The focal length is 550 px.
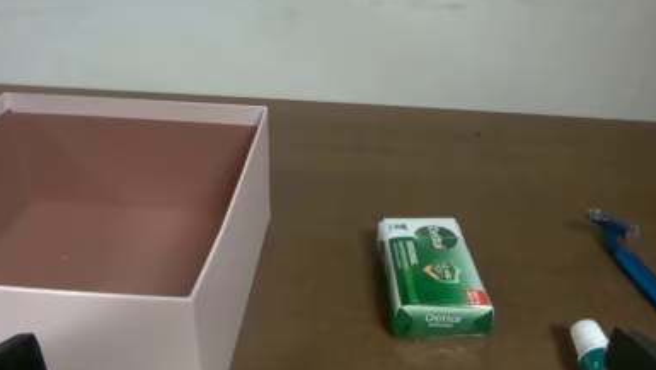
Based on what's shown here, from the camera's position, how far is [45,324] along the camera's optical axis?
0.743 feet

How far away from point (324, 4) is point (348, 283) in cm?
32.7

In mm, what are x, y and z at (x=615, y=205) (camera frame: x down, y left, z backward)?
(17, -238, -463)

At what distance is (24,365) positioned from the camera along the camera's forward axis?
9.0cm

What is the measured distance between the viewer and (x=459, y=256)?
0.35m

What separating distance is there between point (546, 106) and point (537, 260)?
0.28 m

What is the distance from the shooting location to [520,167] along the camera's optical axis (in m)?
0.51

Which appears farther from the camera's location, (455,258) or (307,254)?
(307,254)

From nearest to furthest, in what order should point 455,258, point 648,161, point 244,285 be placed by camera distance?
point 244,285, point 455,258, point 648,161

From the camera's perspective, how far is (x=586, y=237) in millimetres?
423

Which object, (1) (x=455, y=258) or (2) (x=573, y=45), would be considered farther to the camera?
(2) (x=573, y=45)

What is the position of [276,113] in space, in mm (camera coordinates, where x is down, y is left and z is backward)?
(-78, 56, -598)

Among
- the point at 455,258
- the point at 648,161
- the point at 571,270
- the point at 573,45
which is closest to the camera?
the point at 455,258

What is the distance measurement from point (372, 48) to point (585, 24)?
218mm

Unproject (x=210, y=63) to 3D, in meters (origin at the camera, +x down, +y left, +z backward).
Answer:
(-0.137, 0.133, -0.617)

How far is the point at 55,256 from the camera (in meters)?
0.38

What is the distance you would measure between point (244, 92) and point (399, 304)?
386mm

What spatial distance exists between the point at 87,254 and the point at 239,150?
0.420 feet

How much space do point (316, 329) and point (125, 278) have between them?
0.437ft

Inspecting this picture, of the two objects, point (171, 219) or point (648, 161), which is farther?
point (648, 161)

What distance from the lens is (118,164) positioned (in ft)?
1.34

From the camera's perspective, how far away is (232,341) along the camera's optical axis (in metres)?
0.30

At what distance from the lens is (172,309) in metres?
0.22
